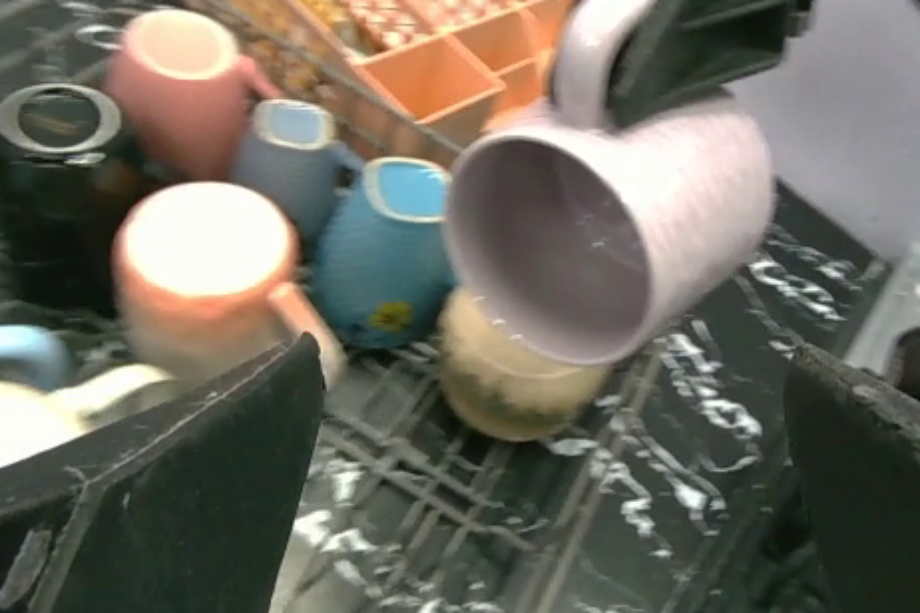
**With left and right reversed by mistake, which of the tan cup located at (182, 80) or the light blue mug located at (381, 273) would be picked as 'the one on the left'?**
the light blue mug

**Approaching the light blue mug to sweep it apart from the tan cup: come at it from the left or right, in camera terms?**
left

**If the photo were flipped upside down, which of the tan cup or the light blue mug would end up nearer the bottom edge?**
the tan cup

